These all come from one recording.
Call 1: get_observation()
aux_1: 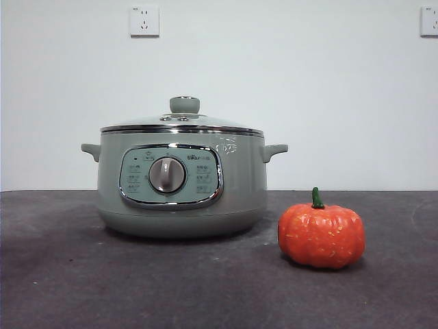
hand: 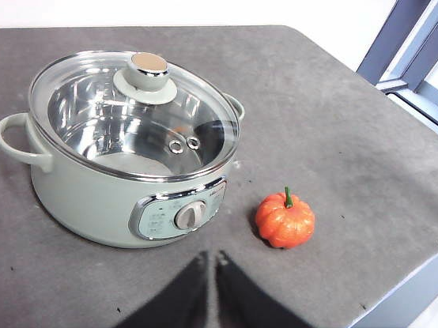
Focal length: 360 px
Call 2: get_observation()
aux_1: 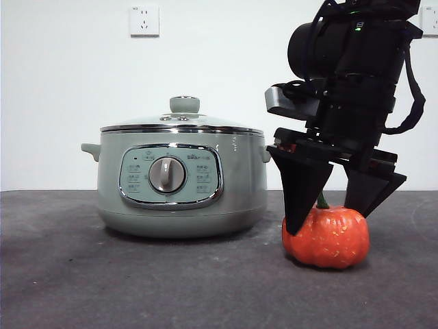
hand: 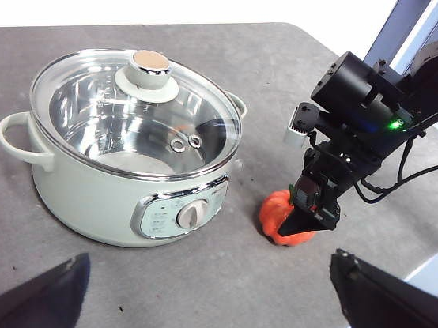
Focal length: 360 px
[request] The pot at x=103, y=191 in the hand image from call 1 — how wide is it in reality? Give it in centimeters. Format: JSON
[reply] {"answer_cm": 23.4}
